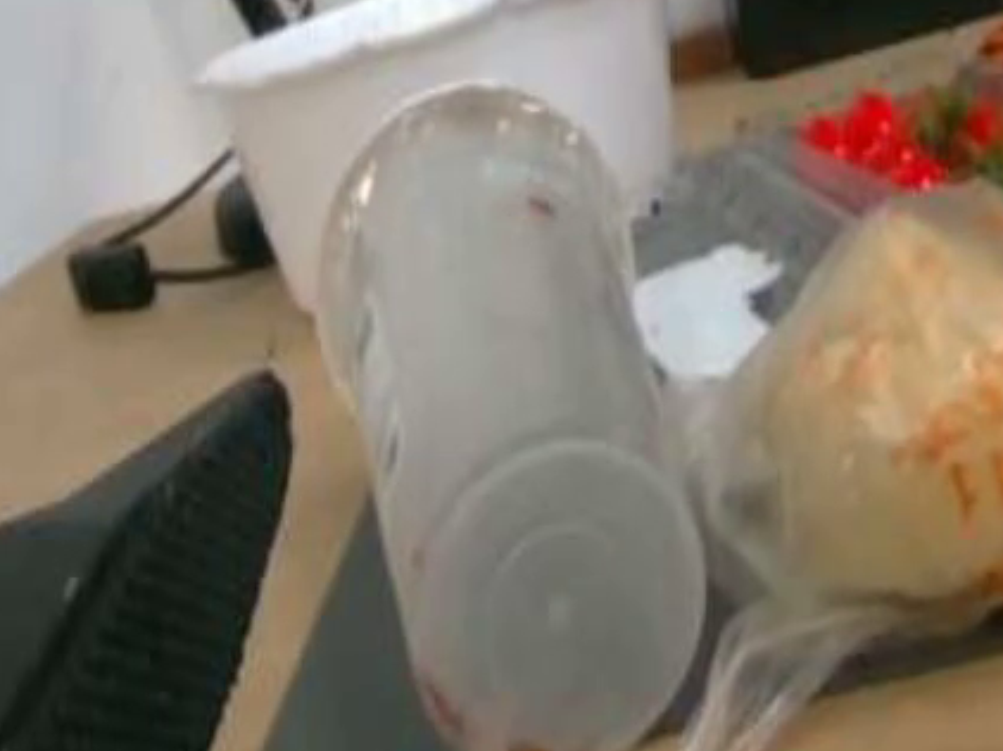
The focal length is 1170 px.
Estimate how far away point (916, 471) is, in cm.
20.8
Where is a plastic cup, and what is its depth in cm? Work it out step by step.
Pixel: (486, 357)
Endpoints: (368, 464), (660, 397)
Span in the image = sqrt((660 - 368)^2 + (464 - 397)^2) = 300 px
Physical span ≈ 5.9 cm
Distance = focal length * physical span / span in the image = 1170 * 5.9 / 300 = 23.0 cm
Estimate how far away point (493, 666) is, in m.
0.210
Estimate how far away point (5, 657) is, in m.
0.078
